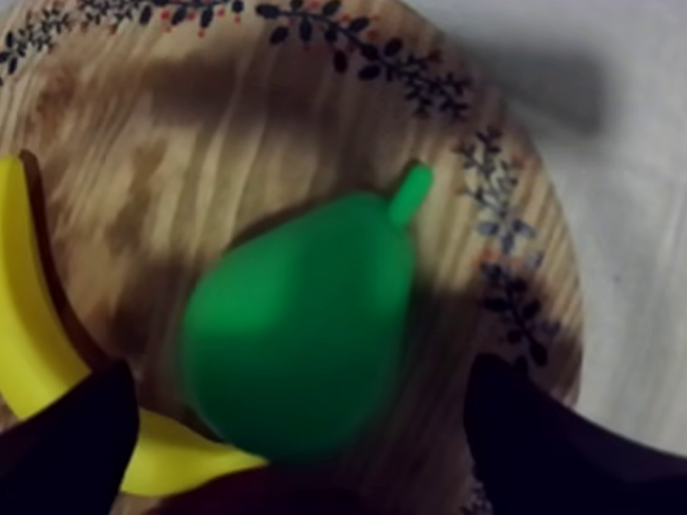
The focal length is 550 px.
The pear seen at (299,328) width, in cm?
6
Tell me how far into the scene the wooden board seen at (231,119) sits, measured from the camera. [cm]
18
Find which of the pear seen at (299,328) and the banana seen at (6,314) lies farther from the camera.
banana
